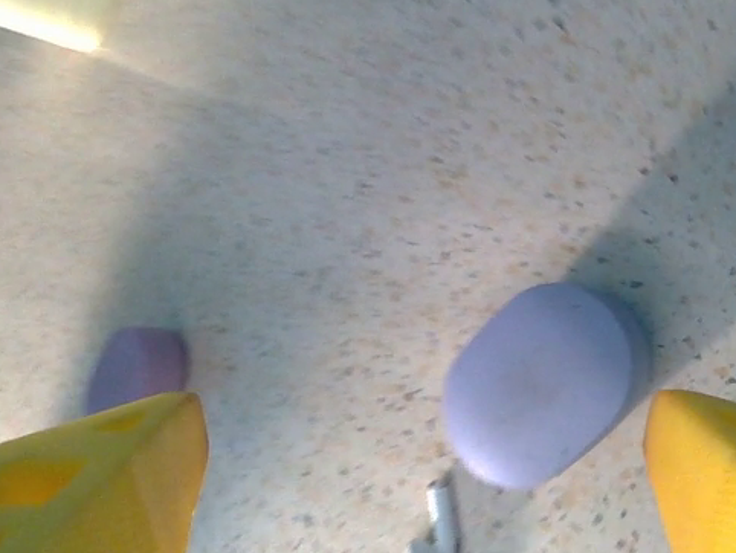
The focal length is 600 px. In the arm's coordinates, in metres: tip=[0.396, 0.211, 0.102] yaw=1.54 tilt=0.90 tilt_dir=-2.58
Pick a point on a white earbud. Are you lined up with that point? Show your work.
White earbud: at (437, 524)
Going straight down, the gripper lands at: (581, 397)
Offset right in the image ≈ -0.058 m
Offset up in the image ≈ -0.041 m
Image right, in the arm's axes = (cos(yaw), sin(yaw)) = (cos(1.54), sin(1.54)) = (0.031, 1.000)
Image up, in the arm's axes = (-sin(yaw), cos(yaw)) = (-1.000, 0.031)
Move = offset right × image right + offset up × image up = -0.058 × (0.031, 1.000) + (-0.041) × (-1.000, 0.031) = (0.039, -0.059) m
Goal = tip + move = (0.396, 0.211) + (0.039, -0.059) = (0.435, 0.152) m
Length of the move = √(0.039² + (-0.059)²) = 0.071 m
Lined up (within 0.02 m)? 0.071 ≥ 0.02, so no
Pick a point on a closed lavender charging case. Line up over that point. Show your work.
Closed lavender charging case: at (542, 382)
Going straight down, the gripper lands at: (581, 397)
Offset right in the image ≈ -0.009 m
Offset up in the image ≈ 0.004 m
Image right, in the arm's axes = (cos(yaw), sin(yaw)) = (cos(1.54), sin(1.54)) = (0.031, 1.000)
Image up, in the arm's axes = (-sin(yaw), cos(yaw)) = (-1.000, 0.031)
Move = offset right × image right + offset up × image up = -0.009 × (0.031, 1.000) + 0.004 × (-1.000, 0.031) = (-0.004, -0.009) m
Goal = tip + move = (0.396, 0.211) + (-0.004, -0.009) = (0.392, 0.202) m
Length of the move = √((-0.004)² + (-0.009)²) = 0.010 m
Lined up before moving (within 0.02 m)? 0.010 < 0.02, so yes
